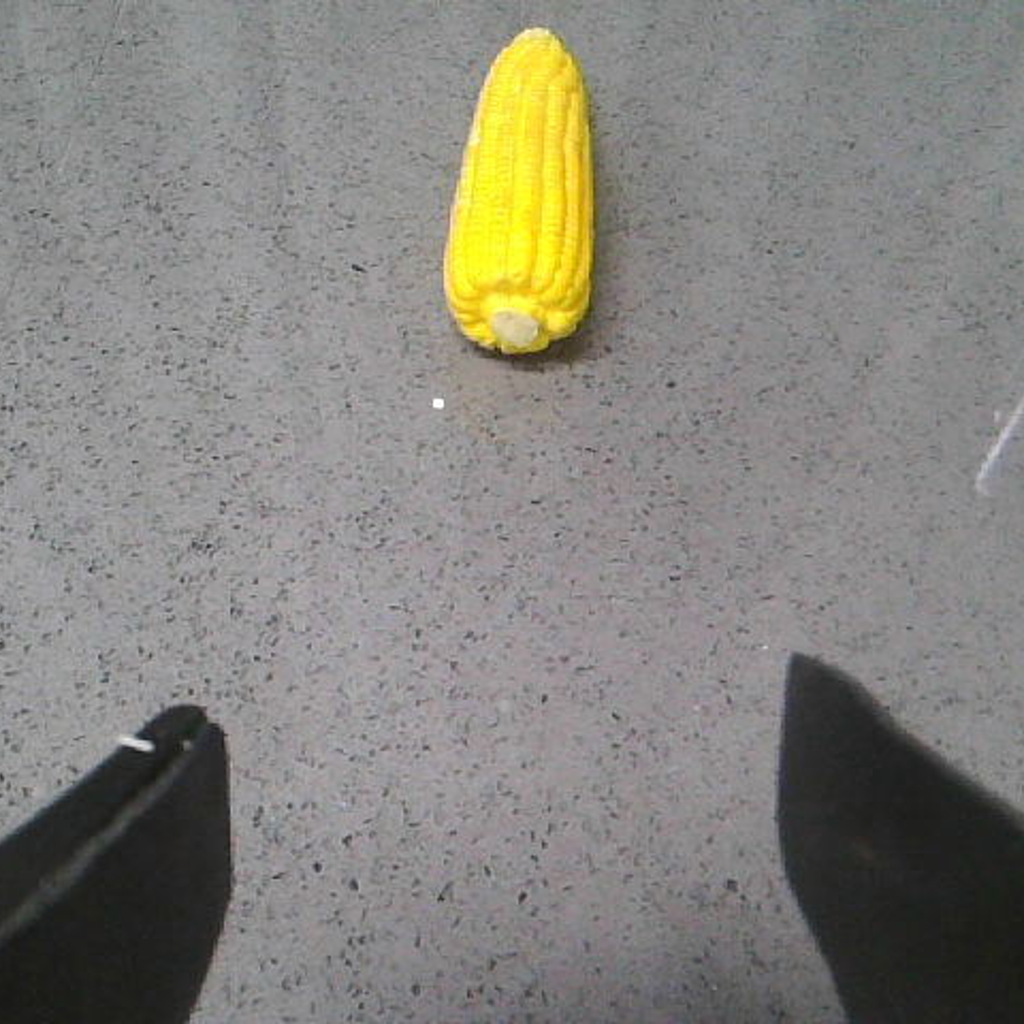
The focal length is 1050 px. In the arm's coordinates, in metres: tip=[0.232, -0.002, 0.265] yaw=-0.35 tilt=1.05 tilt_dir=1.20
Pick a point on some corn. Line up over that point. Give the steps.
Corn: pixel (519, 254)
Spot straight below the gripper: below the picture
Error right in the picture ≈ 0.010 m
Error up in the picture ≈ 0.228 m
Picture right, in the arm's axes = (cos(yaw), sin(yaw)) = (cos(-0.35), sin(-0.35)) = (0.939, -0.343)
Picture up, in the arm's axes = (-sin(yaw), cos(yaw)) = (0.343, 0.939)
Move = error right * picture right + error up * picture up = 0.010 * (0.939, -0.343) + 0.228 * (0.343, 0.939) = (0.088, 0.211) m
Goal = tip + move = (0.232, -0.002) + (0.088, 0.211) = (0.320, 0.209) m
Distance to move = sqrt(0.088^2 + 0.211^2) = 0.229 m
Lined up already (within 0.02 m)? 0.229 >= 0.02, so no
